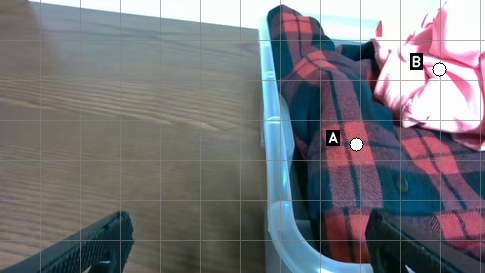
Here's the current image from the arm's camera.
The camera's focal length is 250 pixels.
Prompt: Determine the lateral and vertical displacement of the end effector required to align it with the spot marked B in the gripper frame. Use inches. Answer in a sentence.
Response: Before approaching the spot marked B, the arm must first move 5.6 inches right and 1.5 inches up.

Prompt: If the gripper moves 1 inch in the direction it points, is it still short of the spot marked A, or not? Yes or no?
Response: Yes.

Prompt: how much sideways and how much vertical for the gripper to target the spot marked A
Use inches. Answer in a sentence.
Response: Before approaching the spot marked A, the arm must first move 2.7 inches right and 0.1 inches up.

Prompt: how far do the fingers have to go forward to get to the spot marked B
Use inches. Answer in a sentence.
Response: Moving straight along its axis, the tool tip reaches the level of the spot marked B after 4.2 inches.

